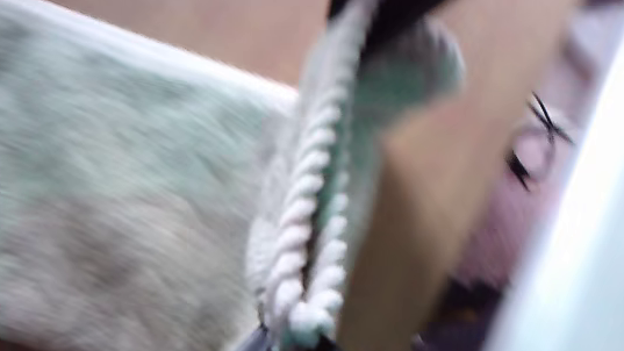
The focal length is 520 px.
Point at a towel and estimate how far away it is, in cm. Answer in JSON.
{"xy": [81, 160], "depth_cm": 21.1}
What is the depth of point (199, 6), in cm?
23.9
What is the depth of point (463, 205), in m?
0.230
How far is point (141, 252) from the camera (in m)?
0.201
